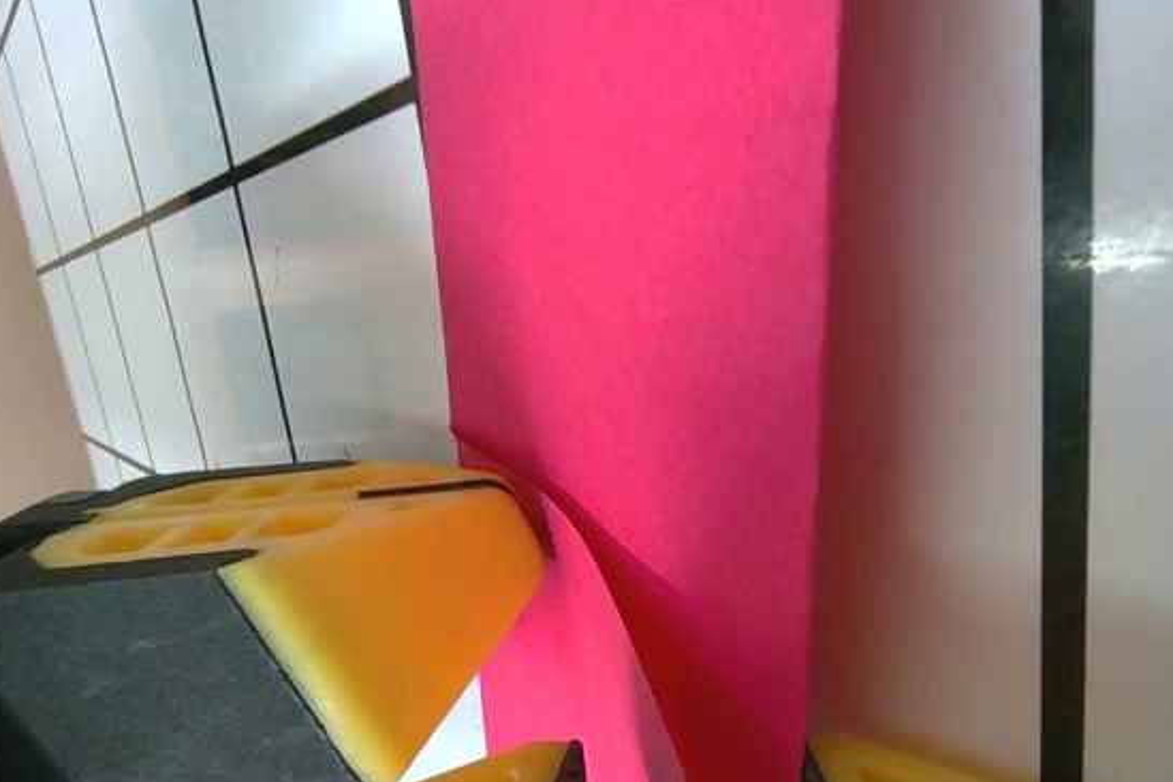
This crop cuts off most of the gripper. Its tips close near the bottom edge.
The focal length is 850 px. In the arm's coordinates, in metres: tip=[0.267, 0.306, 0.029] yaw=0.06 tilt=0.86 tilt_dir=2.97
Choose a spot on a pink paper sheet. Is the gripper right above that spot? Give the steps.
Pink paper sheet: pixel (629, 105)
Spot straight below the gripper: (755, 739)
Gap right in the image: about -0.019 m
Gap up in the image: about 0.071 m
Image right, in the arm's axes = (cos(yaw), sin(yaw)) = (cos(0.06), sin(0.06)) = (0.998, 0.060)
Image up, in the arm's axes = (-sin(yaw), cos(yaw)) = (-0.060, 0.998)
Move = gap right * image right + gap up * image up = -0.019 * (0.998, 0.060) + 0.071 * (-0.060, 0.998) = (-0.023, 0.070) m
Goal = tip + move = (0.267, 0.306) + (-0.023, 0.070) = (0.244, 0.376) m
Length of the move = sqrt((-0.023)^2 + 0.070^2) = 0.074 m
Lined up (within 0.02 m)? 0.074 >= 0.02, so no
